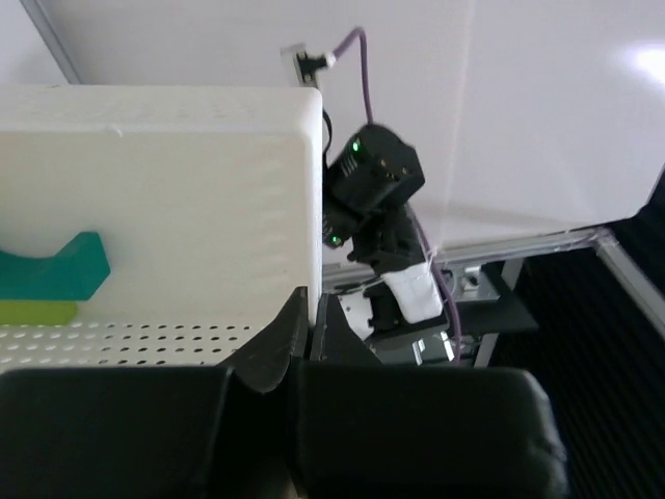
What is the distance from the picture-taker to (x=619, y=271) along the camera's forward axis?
899 mm

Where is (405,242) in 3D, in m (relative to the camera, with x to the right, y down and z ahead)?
(0.074, -0.011, 0.412)

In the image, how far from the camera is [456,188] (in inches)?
33.07

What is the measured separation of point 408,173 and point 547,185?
0.653m

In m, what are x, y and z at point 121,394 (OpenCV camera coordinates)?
(-0.017, 0.011, 0.033)

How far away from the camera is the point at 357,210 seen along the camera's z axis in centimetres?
36.2

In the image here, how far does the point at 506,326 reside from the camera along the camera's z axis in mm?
920

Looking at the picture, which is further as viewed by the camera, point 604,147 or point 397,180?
point 604,147

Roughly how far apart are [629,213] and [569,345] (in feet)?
4.749

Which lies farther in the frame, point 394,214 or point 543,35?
point 543,35

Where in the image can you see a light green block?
[36, 310]

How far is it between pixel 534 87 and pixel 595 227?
0.453 m

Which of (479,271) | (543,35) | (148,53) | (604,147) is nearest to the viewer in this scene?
(148,53)

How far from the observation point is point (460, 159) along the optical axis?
2.583 feet

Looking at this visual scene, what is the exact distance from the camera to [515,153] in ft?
2.601

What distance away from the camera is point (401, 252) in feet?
1.349

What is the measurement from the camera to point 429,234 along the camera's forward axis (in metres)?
0.931

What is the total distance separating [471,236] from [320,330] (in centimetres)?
90.8
